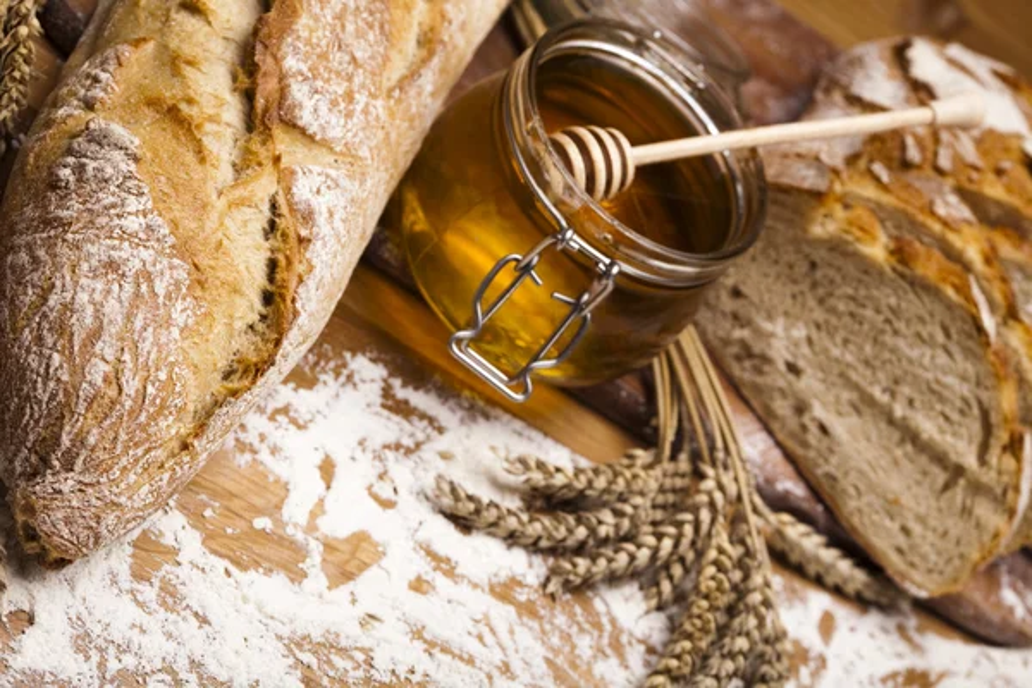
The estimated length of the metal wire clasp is 6 centimetres.
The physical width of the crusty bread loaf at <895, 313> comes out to 13 centimetres.
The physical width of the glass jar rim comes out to 10 centimetres.
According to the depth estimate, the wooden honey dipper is 54 centimetres from the camera.
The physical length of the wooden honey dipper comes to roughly 14 centimetres.
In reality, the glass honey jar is 11 centimetres wide.
